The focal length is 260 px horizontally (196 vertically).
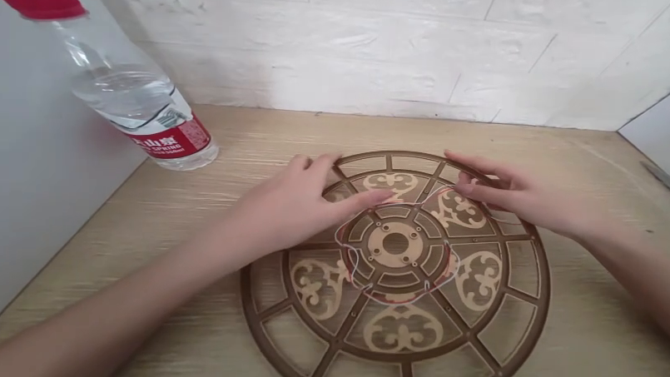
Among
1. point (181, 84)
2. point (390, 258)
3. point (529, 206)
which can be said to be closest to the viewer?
point (529, 206)

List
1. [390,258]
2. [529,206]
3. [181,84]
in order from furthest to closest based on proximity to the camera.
[181,84] → [390,258] → [529,206]

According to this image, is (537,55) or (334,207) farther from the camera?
(537,55)

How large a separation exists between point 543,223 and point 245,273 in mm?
254

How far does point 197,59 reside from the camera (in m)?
0.357

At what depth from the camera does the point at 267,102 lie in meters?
0.424

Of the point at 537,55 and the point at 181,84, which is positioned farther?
the point at 181,84

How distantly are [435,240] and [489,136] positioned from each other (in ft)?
0.843

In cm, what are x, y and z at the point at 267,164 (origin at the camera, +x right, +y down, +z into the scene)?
(-8.1, -4.2, 35.0)

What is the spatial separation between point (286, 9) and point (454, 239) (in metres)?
0.367

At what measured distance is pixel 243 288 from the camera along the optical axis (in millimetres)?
259

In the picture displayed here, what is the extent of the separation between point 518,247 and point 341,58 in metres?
0.366

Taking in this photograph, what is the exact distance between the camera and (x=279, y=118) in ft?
1.381

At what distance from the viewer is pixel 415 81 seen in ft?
1.094

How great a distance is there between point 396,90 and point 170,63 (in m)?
0.317

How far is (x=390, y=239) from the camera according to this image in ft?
0.838

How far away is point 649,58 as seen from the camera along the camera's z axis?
23.9cm

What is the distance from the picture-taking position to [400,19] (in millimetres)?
251

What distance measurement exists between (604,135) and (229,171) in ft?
1.972

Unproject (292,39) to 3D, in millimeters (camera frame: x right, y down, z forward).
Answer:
(-54, -243, 300)

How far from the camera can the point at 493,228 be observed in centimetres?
24.0

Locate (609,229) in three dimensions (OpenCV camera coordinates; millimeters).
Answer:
(206, 44, 174)
